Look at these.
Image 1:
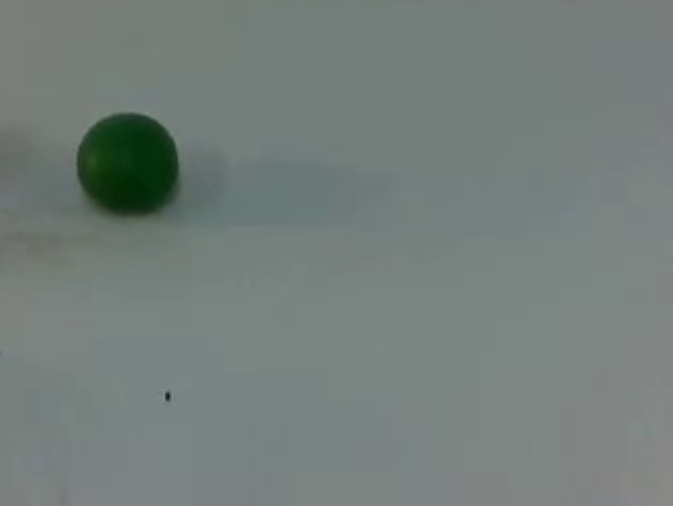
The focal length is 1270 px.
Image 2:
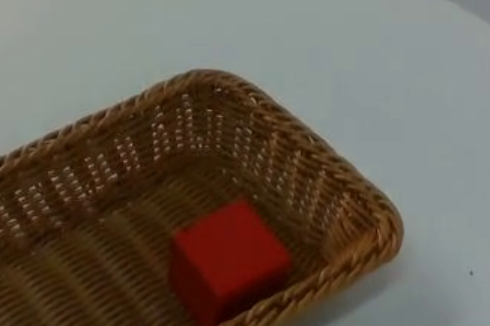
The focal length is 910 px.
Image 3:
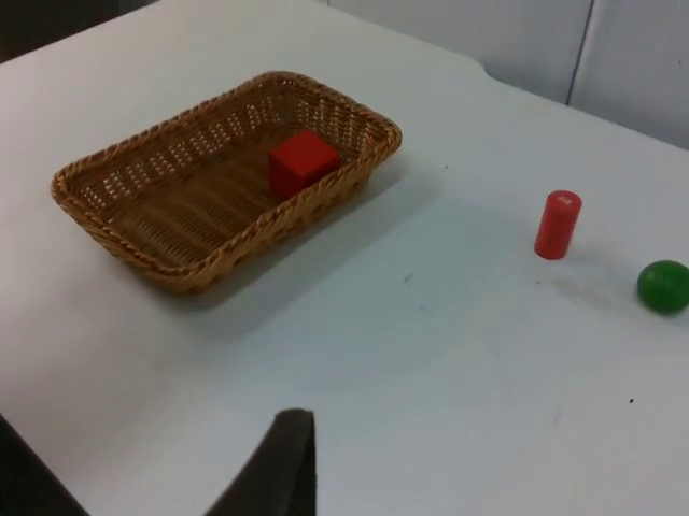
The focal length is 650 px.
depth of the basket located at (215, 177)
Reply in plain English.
The basket located at (215, 177) sits about 26.5 inches away.

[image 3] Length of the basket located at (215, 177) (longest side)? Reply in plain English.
Around 11.8 inches long.

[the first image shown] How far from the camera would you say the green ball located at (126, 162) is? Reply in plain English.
About 21.4 inches.

